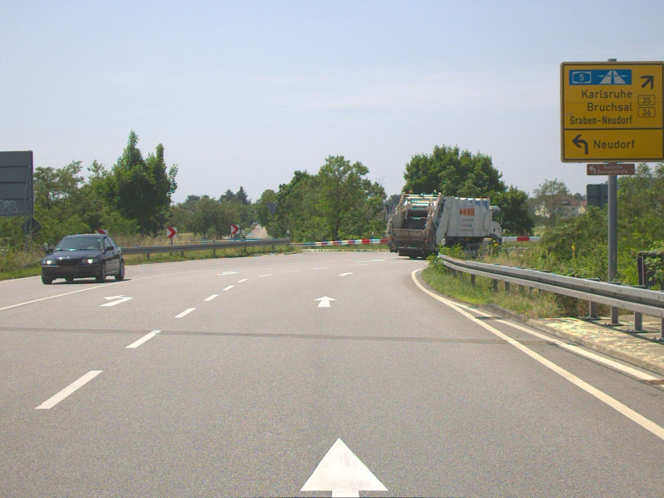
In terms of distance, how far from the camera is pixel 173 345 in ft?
58.7

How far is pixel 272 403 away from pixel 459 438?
7.78ft

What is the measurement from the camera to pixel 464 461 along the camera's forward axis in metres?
9.01

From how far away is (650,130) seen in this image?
24194mm

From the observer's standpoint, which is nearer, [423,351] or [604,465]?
[604,465]

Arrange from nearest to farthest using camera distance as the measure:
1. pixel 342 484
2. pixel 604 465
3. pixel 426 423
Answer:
pixel 342 484 < pixel 604 465 < pixel 426 423

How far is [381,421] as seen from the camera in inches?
428

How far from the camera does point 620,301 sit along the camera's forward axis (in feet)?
63.0

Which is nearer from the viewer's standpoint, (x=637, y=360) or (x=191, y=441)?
(x=191, y=441)

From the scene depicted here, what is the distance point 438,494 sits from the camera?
809 centimetres

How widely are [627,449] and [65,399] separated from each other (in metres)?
4.96

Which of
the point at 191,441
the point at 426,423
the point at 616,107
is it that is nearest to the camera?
the point at 191,441

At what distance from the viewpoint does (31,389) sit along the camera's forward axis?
12893mm

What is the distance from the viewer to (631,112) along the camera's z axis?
24197 mm

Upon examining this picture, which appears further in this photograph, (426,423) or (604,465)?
(426,423)

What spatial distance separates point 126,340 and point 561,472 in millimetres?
10671

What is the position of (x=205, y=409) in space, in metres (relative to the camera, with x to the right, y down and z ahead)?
(-1.03, 1.30, 11.57)

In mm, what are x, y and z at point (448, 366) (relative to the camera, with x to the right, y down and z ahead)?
(1256, 1262, 15360)

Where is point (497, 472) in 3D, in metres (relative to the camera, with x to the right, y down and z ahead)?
(1.02, 1.36, 8.74)

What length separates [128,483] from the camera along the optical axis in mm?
8279

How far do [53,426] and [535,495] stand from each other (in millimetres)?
4177

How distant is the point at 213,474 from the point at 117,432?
194cm

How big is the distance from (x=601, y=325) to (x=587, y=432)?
10.3 m
